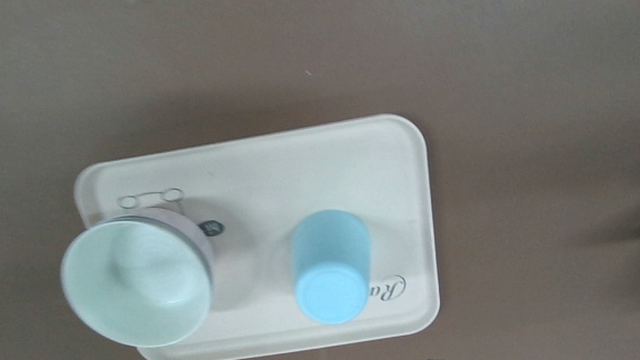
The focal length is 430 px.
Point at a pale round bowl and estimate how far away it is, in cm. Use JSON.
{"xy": [138, 282], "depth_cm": 39.7}
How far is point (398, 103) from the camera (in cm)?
35.6
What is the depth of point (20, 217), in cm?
39.0
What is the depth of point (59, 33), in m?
0.33
